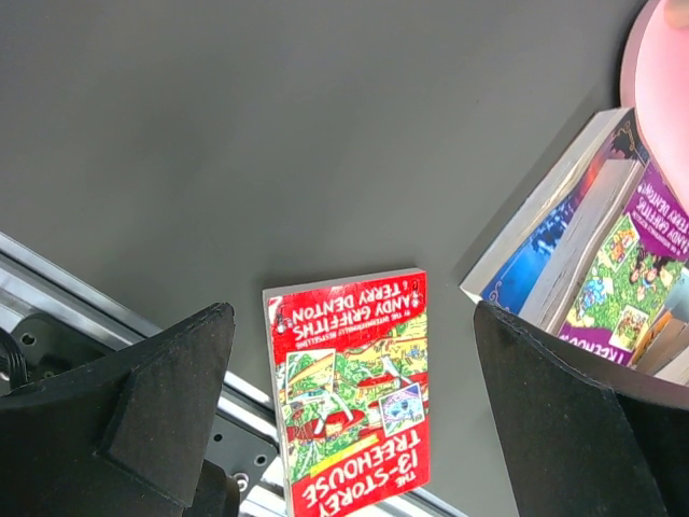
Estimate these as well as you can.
Say the depth of the point at (423, 179). Round it. Write numbers in words.
=> Thirty-four centimetres
Say the depth of the point at (27, 100). Round it. Write numbers in words.
=> Twenty-five centimetres
Say the depth of the point at (135, 354). Round it. Write numbers in words.
=> Ten centimetres
Say the depth of the point at (536, 63). Round it. Write numbers in words.
=> Thirty-six centimetres
Say the depth of the point at (632, 195). Round it. Write numbers in words.
=> Thirty-three centimetres
Say the depth of the point at (457, 102). Round it. Write numbers in words.
=> Thirty-four centimetres
Estimate the distance between the camera and the point at (194, 84). Round it. Write numbers in words.
=> Twenty-seven centimetres
